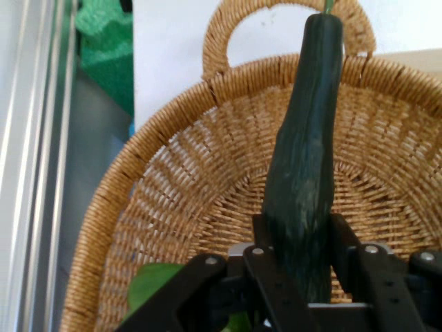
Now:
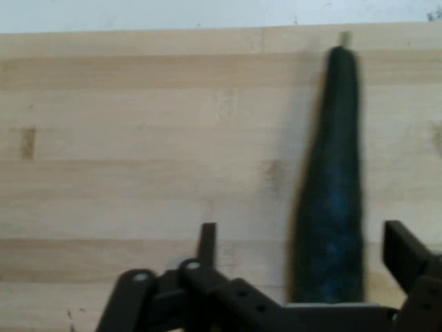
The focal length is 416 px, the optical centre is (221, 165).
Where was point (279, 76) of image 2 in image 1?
out of view
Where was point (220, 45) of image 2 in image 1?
out of view
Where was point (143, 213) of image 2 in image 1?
out of view
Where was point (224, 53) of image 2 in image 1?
out of view
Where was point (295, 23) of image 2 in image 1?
out of view
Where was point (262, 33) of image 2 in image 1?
out of view
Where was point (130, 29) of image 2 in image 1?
out of view
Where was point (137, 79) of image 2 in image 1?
out of view
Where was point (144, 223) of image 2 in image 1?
out of view
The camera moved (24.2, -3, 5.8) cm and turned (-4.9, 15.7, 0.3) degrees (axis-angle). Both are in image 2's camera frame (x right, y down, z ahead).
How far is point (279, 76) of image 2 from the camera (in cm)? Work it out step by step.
Match in image 1: out of view, so can't triangulate
Estimated depth ~ 27.4 cm
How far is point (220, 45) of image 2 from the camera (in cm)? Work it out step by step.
Match in image 1: out of view, so can't triangulate
Estimated depth ~ 28.5 cm
